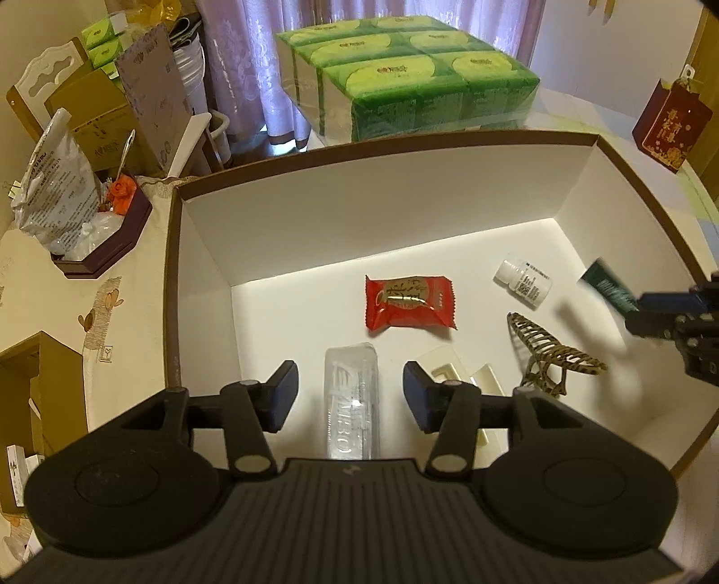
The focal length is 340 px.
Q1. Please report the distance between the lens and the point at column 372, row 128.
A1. Roughly 287 mm from the viewpoint.

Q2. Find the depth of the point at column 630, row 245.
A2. Somewhere near 217 mm.

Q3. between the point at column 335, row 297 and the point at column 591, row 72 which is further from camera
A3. The point at column 591, row 72 is further.

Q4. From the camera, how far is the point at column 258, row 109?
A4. The camera is 1398 mm from the point at column 258, row 109.

